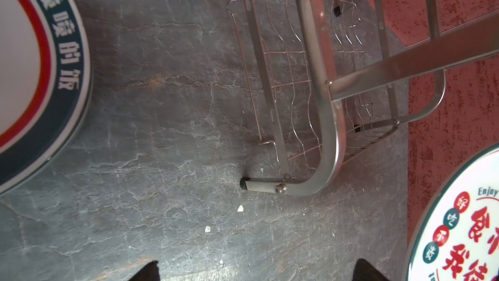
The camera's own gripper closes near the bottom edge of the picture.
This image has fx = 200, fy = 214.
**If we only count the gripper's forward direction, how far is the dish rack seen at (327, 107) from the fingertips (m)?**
Around 0.067 metres.

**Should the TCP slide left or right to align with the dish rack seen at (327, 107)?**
Right.

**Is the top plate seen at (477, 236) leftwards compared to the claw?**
No.

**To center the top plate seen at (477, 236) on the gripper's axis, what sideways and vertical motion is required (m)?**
Right: 0.200 metres, down: 0.051 metres.

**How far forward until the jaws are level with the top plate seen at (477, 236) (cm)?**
Around 6.7 centimetres.

